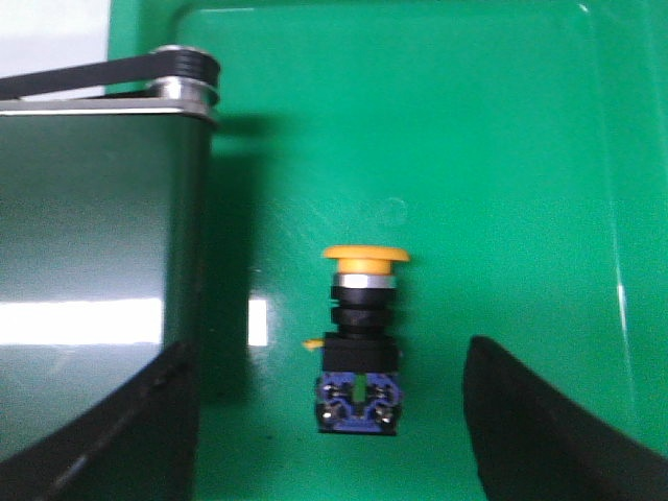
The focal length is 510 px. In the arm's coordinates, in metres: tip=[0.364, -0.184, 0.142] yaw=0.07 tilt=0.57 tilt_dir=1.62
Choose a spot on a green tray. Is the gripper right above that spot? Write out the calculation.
Green tray: pixel (481, 136)
Where the gripper would land: (338, 364)
Offset right in the picture ≈ 0.078 m
Offset up in the picture ≈ 0.115 m
Picture right, in the arm's axes = (cos(yaw), sin(yaw)) = (cos(0.07), sin(0.07)) = (0.998, 0.070)
Picture up, in the arm's axes = (-sin(yaw), cos(yaw)) = (-0.070, 0.998)
Move = offset right * picture right + offset up * picture up = 0.078 * (0.998, 0.070) + 0.115 * (-0.070, 0.998) = (0.070, 0.120) m
Goal = tip + move = (0.364, -0.184) + (0.070, 0.120) = (0.434, -0.064) m
Distance to move = sqrt(0.070^2 + 0.120^2) = 0.139 m
Lined up (within 0.02 m)? 0.139 >= 0.02, so no
